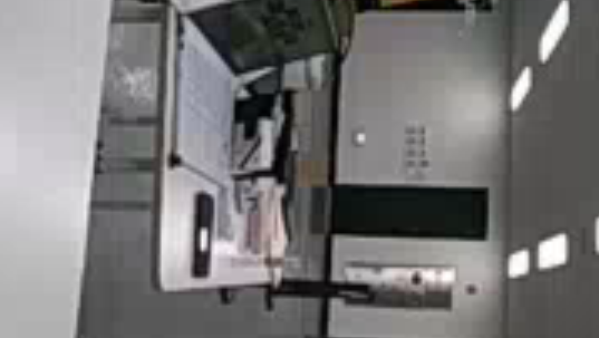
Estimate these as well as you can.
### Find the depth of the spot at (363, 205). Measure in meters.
10.17 meters

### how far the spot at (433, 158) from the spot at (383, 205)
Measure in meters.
0.95 meters

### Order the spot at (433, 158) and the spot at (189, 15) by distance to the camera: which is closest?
The spot at (189, 15)

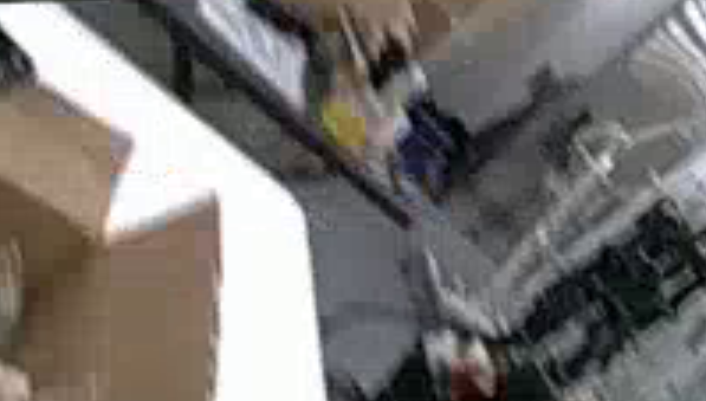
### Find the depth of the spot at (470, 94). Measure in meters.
5.42 meters

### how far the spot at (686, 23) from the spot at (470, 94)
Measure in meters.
1.52 meters

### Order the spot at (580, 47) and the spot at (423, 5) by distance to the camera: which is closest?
The spot at (423, 5)

